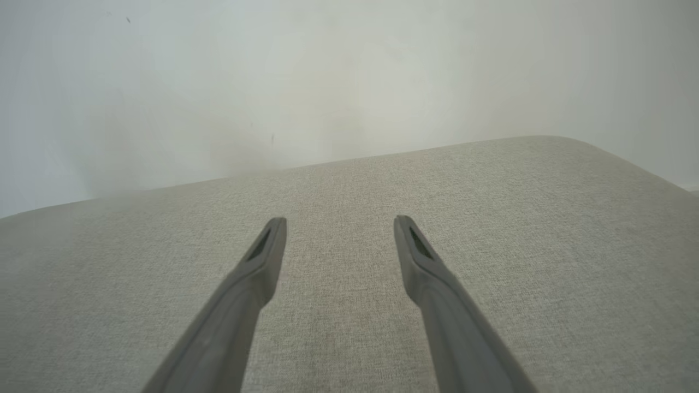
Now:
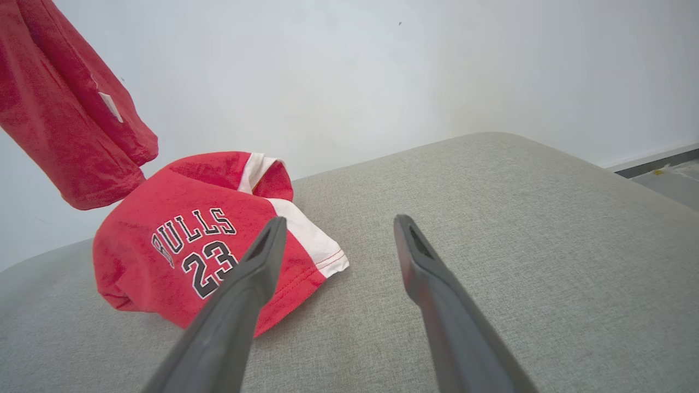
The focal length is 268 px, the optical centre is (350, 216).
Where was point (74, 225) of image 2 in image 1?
[69, 182]
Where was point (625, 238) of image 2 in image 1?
out of view
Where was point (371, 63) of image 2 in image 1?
[423, 34]
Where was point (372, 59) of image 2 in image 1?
[425, 29]
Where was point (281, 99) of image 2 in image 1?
[310, 65]
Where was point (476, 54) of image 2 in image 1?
[551, 40]
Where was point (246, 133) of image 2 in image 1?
[265, 101]
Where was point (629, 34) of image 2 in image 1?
out of view
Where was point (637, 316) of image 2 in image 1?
out of view
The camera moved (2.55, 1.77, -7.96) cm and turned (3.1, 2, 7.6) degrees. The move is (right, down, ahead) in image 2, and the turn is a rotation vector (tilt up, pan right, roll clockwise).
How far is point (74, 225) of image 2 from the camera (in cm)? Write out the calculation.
In image 1: (69, 182)
Lens distortion: too large to triangulate
Depth by eye ≈ 65.5 cm
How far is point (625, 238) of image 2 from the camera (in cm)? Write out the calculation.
In image 1: out of view, so can't triangulate
Depth by eye ≈ 20.5 cm
